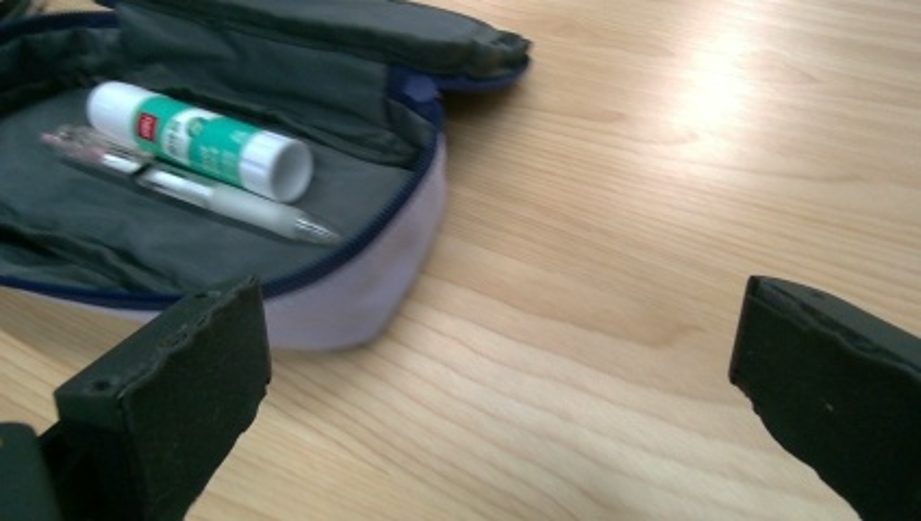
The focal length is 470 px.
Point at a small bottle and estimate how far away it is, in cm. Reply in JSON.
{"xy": [242, 155], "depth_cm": 17.6}
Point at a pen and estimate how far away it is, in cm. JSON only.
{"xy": [81, 146], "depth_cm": 20.8}
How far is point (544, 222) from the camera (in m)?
0.190
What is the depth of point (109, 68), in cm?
23.3
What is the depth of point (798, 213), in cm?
18.7
